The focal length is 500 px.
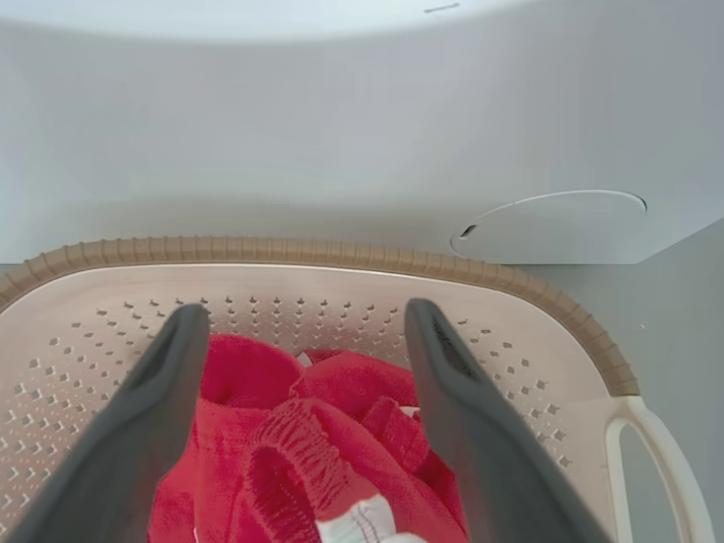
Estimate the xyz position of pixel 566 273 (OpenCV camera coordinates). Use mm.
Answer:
(158, 2, 394)

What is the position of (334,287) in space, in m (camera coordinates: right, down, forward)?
(-0.015, 0.009, 0.269)

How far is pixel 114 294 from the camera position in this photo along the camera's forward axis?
0.27 m

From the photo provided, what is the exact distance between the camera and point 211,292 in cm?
25.4

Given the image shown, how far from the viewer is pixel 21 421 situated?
25.0 cm

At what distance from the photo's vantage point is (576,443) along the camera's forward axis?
0.23 meters

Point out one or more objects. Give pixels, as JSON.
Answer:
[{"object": "clothes", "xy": [303, 495]}]

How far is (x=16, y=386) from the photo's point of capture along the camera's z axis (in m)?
0.25

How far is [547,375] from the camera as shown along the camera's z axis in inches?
9.33

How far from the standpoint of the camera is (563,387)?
0.23 meters

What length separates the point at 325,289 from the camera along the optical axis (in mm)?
268
